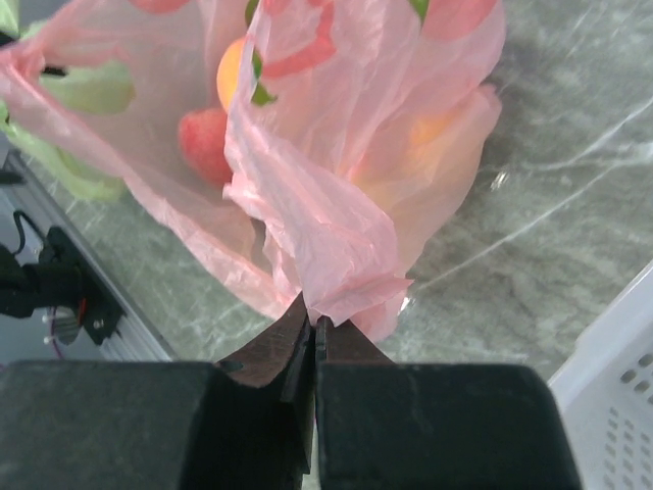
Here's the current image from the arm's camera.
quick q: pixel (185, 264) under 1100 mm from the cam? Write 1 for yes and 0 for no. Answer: 1
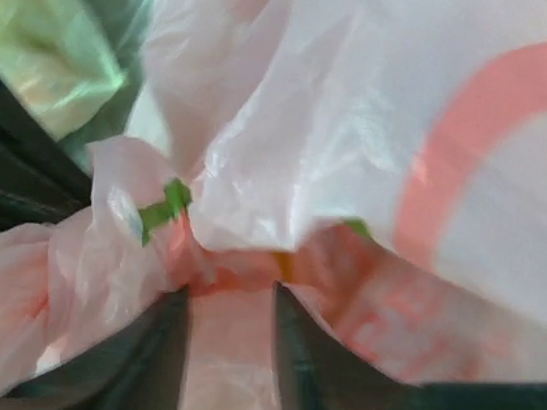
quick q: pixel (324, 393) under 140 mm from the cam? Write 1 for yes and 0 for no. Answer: 1
